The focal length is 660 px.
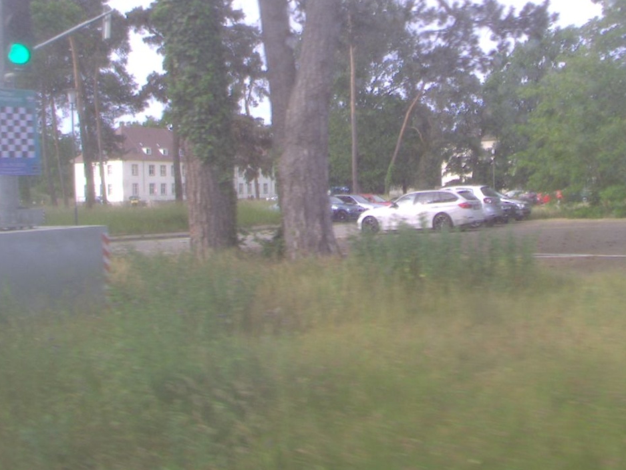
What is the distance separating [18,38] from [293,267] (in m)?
4.00

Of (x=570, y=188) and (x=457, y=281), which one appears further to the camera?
(x=570, y=188)

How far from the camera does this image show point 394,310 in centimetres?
618

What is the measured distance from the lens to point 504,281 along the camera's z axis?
6.64 metres

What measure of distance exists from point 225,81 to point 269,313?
4322mm

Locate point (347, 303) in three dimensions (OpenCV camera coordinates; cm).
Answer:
(35, 65, 656)

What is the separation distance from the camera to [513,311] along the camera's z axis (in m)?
5.78

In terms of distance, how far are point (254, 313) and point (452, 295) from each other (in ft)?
6.38

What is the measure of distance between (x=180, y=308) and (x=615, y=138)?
2513 centimetres

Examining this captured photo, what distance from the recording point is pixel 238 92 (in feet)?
31.4

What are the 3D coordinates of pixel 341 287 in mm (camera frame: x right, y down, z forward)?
(306, 539, 6977)

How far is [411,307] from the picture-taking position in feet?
20.4

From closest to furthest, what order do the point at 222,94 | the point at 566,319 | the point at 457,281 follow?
the point at 566,319
the point at 457,281
the point at 222,94

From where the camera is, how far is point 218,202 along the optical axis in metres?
9.58

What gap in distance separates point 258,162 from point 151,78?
9.35 m

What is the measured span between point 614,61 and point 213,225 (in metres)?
23.3

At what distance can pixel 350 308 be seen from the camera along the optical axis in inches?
250

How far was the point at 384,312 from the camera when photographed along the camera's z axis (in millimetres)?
5799

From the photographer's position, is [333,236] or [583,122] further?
[583,122]

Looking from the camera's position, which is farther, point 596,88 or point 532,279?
point 596,88

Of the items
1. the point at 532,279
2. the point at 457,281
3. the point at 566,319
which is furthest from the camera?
the point at 532,279

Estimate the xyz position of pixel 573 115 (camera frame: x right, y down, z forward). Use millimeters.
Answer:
(10388, -4558, 25249)

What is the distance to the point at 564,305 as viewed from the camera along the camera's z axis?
6.17 metres
